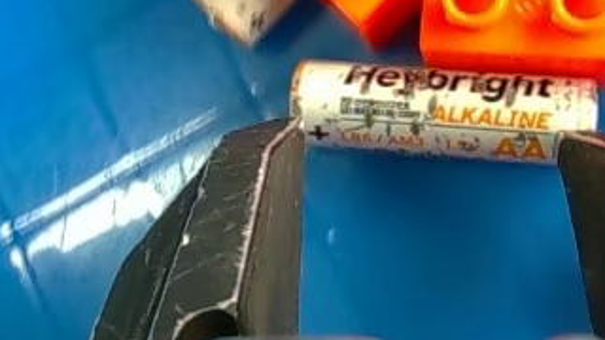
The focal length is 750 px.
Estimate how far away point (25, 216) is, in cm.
13.0
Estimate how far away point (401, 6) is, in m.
0.123
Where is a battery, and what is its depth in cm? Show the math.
Pixel: (445, 110)
Edges: (289, 101), (596, 123)
Size in the image = √((596 − 289)² + (123 − 101)²) = 308 px
True size ≈ 4.9 cm
Distance = focal length × true size ÷ size in the image = 750 × 4.9 ÷ 308 = 11.9 cm
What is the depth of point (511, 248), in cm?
11.9
